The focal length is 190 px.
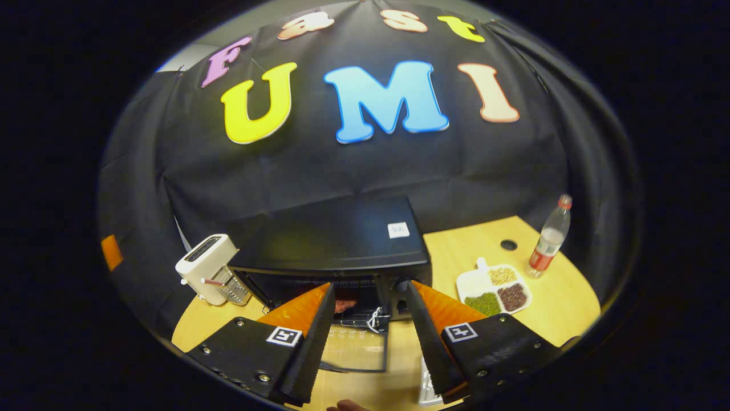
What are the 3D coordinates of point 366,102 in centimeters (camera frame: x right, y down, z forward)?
(0.3, -34.8, 44.1)

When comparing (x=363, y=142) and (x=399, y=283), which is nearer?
(x=399, y=283)

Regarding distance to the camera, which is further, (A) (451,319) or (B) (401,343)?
(B) (401,343)

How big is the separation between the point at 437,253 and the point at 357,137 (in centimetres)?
42.7

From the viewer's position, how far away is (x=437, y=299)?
10.2cm

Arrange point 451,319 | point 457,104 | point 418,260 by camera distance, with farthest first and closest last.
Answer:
1. point 457,104
2. point 418,260
3. point 451,319

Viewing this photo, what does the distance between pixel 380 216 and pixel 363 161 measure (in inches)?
9.49

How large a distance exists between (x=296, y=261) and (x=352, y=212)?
171 millimetres

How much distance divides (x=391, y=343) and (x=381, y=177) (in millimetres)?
469

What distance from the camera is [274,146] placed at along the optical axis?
48.3cm

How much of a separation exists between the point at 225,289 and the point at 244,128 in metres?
0.545

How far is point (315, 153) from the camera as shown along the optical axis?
496 millimetres

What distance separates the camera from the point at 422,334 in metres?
0.080

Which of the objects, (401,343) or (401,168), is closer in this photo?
(401,343)

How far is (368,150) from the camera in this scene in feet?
1.619

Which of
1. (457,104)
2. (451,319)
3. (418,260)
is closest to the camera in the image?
(451,319)

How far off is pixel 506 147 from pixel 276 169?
76.1 cm

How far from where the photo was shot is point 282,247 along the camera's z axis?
0.283m

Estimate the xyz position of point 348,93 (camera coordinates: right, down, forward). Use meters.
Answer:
(-0.050, -0.380, 0.429)

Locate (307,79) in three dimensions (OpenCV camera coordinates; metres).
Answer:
(-0.181, -0.453, 0.404)

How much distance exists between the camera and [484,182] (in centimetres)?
49.5

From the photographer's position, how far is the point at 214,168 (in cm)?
49.5

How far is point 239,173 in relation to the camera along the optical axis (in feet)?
1.661
